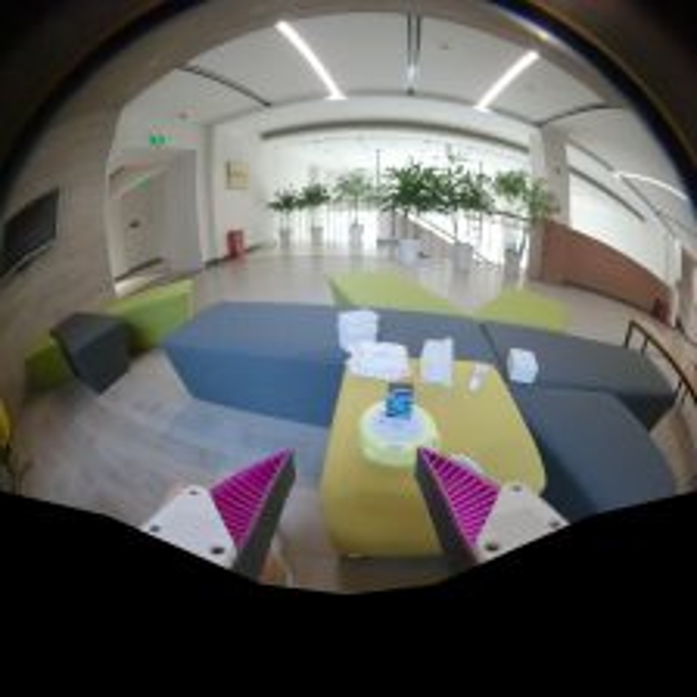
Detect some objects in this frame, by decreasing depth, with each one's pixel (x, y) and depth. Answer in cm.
1. potted green plant: [284, 203]; 566.4 cm
2. potted green plant: [312, 197]; 551.1 cm
3. potted green plant: [353, 191]; 549.8 cm
4. red fire extinguisher box: [234, 241]; 483.3 cm
5. framed wall picture: [238, 172]; 443.5 cm
6. potted green plant: [412, 191]; 354.3 cm
7. potted green plant: [465, 194]; 346.5 cm
8. potted green plant: [524, 200]; 328.3 cm
9. green sofa: [150, 315]; 156.8 cm
10. white paper stack: [362, 325]; 84.3 cm
11. white box: [350, 318]; 84.0 cm
12. white box: [521, 368]; 69.4 cm
13. white paper stack: [368, 359]; 66.4 cm
14. white box: [437, 359]; 60.9 cm
15. small blue box: [399, 399]; 45.6 cm

